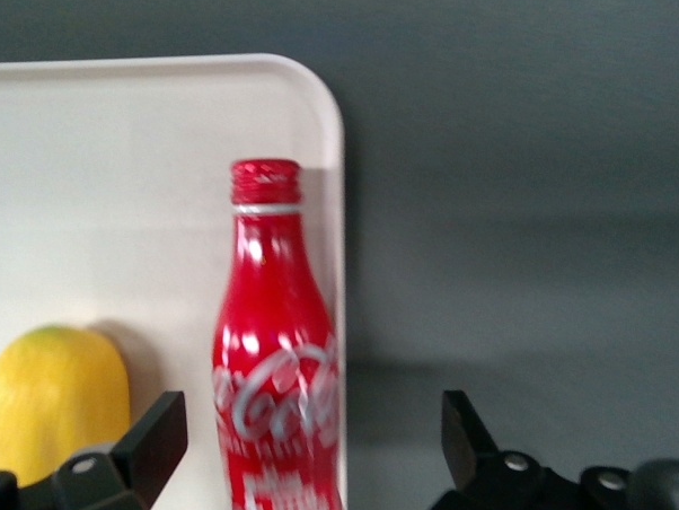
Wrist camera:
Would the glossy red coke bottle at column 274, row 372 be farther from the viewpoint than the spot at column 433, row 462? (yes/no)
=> No
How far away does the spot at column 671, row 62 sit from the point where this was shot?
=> Around 187mm
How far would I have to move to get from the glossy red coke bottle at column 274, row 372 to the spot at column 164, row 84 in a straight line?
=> Around 141mm
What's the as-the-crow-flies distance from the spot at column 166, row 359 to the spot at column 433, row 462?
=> Around 141mm
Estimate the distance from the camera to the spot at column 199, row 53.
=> Around 198mm
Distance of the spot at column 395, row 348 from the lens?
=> Around 208mm
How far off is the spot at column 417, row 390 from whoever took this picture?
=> Around 210mm
